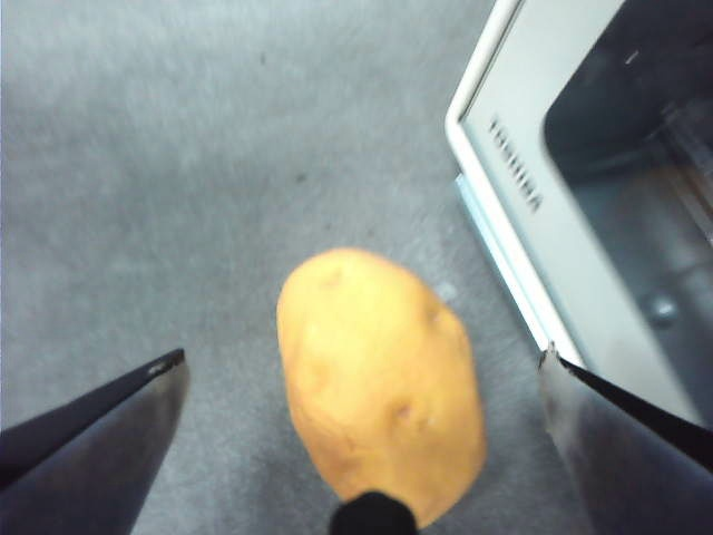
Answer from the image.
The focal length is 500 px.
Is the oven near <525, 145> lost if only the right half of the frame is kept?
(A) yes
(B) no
B
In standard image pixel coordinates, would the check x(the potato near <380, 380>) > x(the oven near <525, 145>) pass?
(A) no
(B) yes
A
